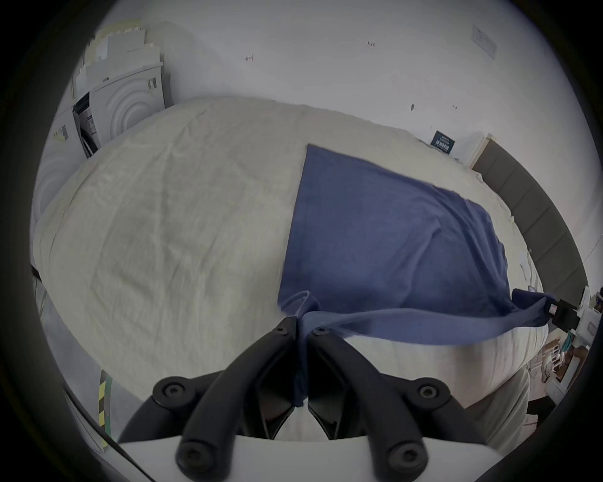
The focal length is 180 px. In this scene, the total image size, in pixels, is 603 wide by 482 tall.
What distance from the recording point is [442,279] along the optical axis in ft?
0.787

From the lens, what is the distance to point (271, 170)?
0.319 m

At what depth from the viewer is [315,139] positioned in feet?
1.424

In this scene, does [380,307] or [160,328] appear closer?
[160,328]

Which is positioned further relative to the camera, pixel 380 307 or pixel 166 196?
pixel 166 196

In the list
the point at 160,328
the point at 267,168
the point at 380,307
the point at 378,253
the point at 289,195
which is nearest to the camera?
the point at 160,328

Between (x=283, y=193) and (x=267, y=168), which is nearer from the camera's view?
(x=283, y=193)

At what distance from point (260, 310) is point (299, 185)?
21.6 centimetres

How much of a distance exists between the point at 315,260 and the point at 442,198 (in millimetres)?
403

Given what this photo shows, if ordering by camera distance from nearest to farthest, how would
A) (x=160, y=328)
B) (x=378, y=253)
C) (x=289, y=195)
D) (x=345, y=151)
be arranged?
(x=160, y=328), (x=378, y=253), (x=289, y=195), (x=345, y=151)

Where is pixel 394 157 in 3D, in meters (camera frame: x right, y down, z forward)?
(0.292, -0.268, 0.475)

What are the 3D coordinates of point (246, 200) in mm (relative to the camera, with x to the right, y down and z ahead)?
(-88, -66, 268)

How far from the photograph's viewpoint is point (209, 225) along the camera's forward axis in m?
0.231

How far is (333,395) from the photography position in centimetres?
6.1

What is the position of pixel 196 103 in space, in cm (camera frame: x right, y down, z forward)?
(-58.4, -76.6, 66.8)

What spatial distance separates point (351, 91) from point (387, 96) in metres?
0.207

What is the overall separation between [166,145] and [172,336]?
482 mm

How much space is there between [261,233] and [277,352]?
0.181 metres

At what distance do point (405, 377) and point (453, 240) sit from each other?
1.012 ft

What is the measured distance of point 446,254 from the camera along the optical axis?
273mm

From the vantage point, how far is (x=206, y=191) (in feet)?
0.877

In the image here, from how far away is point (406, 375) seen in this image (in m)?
0.151

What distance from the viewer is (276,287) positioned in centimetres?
19.7
